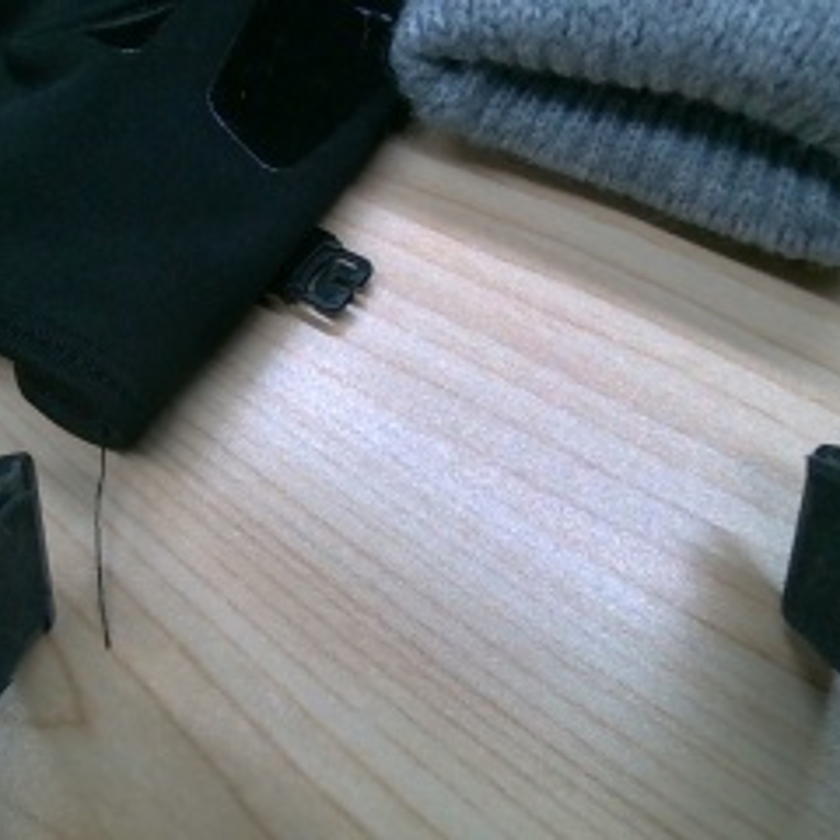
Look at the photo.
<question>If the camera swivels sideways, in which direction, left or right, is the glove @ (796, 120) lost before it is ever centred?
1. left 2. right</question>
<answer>1. left</answer>
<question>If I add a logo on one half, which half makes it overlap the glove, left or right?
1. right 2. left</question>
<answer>1. right</answer>
